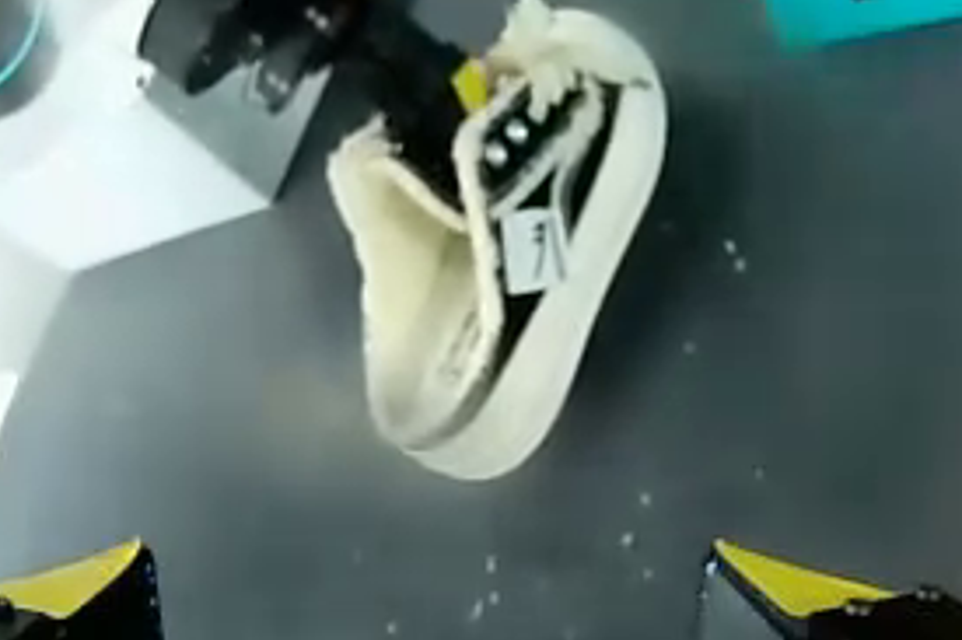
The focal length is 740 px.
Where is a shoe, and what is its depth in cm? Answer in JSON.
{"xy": [484, 260], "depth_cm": 30.1}
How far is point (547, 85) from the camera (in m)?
0.322
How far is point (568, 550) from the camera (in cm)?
28.3
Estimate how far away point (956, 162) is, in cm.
25.8
